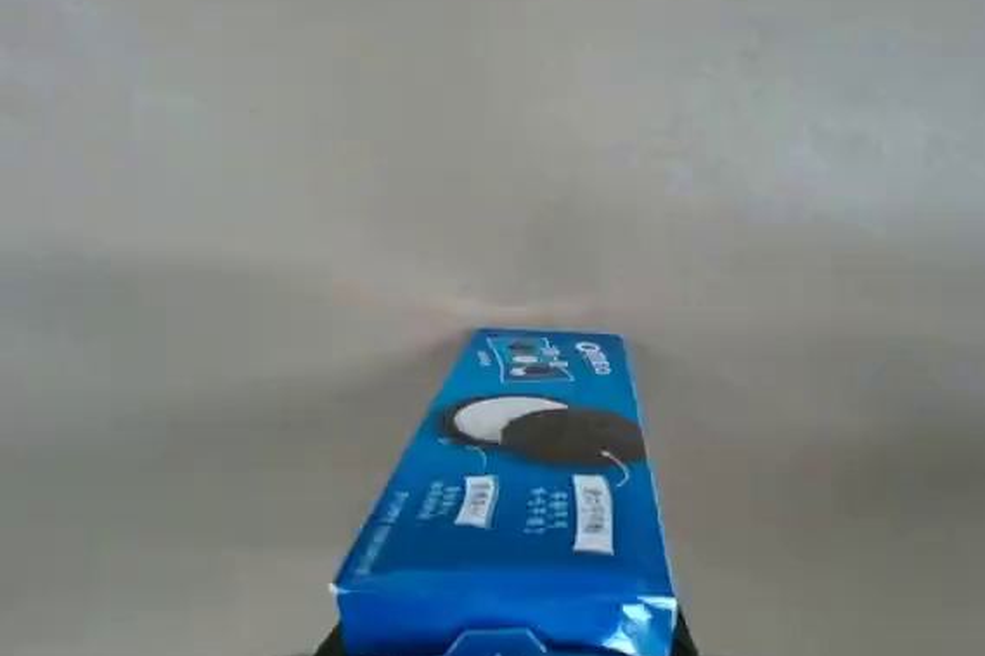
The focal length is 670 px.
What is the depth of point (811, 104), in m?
0.27
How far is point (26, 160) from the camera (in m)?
0.24
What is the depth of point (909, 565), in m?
0.33
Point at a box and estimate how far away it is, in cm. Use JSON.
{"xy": [506, 598], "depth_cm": 10.6}
